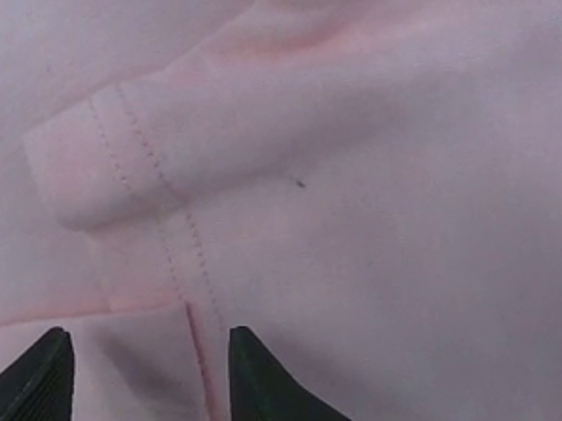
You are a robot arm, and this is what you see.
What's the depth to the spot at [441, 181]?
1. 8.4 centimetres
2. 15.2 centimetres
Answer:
2
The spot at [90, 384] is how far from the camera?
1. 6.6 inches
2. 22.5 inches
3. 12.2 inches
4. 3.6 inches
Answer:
1
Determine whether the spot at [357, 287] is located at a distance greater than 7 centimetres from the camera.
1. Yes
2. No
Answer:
1
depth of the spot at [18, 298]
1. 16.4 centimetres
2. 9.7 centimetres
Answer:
1
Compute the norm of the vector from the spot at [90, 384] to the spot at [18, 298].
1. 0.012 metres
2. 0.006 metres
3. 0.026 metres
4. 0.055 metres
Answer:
3
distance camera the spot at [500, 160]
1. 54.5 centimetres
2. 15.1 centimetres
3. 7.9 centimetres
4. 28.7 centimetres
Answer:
2
